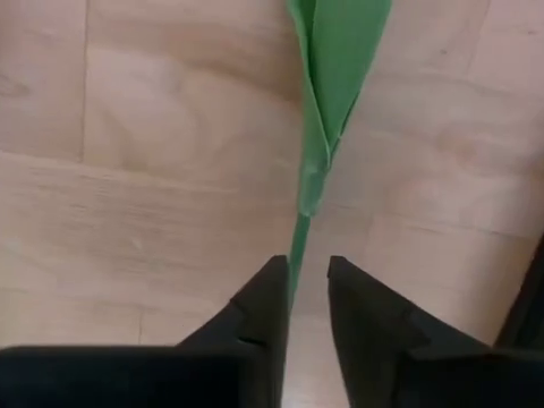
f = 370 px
Looking at this photo, is the surface at (x=124, y=269) or the folded leaf @ (x=337, y=57) farther from where the picture was taken? The surface at (x=124, y=269).
The surface at (x=390, y=304) is how far from the camera? 7.3 cm.
does the thin green flower stem @ (x=296, y=244) exceed 6.2 cm in distance from the camera
Answer yes or no. Yes.
Distance between the thin green flower stem @ (x=296, y=244) and the surface at (x=33, y=215) please 8.1 cm.
What's the range from the camera to the surface at (x=461, y=42)? 10.2 cm.
